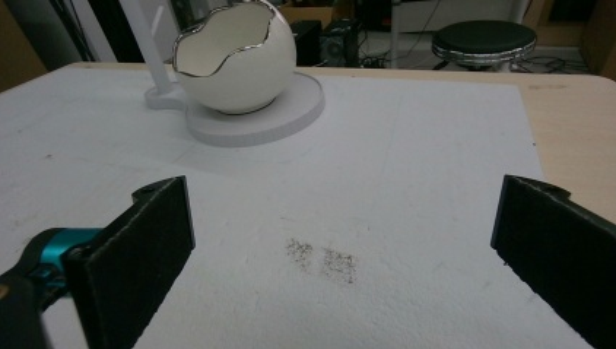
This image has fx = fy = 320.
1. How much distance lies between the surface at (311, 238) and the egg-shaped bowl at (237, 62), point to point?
Around 0.178 metres.
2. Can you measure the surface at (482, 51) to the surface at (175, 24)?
Approximately 1.509 metres.
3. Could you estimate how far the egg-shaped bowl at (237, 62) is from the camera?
Roughly 0.294 metres from the viewpoint.
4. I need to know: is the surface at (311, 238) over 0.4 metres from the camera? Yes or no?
no
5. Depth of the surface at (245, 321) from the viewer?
It's 0.184 metres away.
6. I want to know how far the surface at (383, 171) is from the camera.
Estimated at 0.274 metres.
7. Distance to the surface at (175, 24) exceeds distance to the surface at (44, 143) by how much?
1.307 metres more distance.
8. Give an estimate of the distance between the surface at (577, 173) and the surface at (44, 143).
It comes to 0.554 metres.
